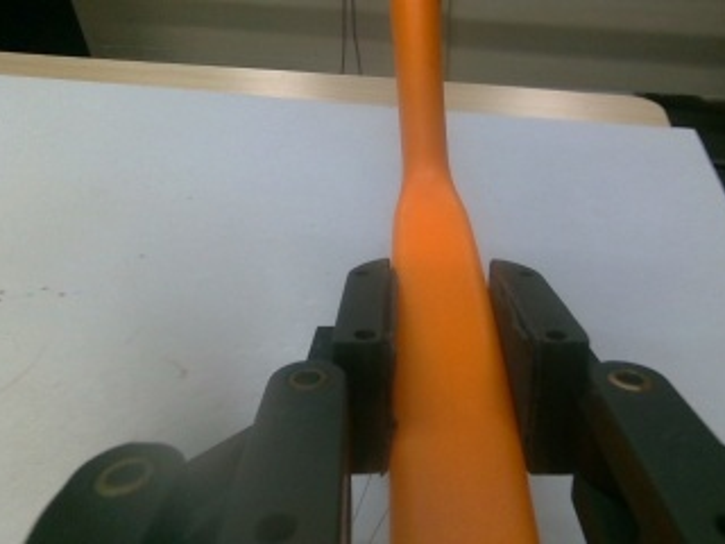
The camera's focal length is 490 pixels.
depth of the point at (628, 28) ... 119.2 cm.
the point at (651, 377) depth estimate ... 6.7 cm.
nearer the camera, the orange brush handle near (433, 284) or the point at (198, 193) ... The orange brush handle near (433, 284).
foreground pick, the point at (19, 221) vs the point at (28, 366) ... The point at (28, 366).
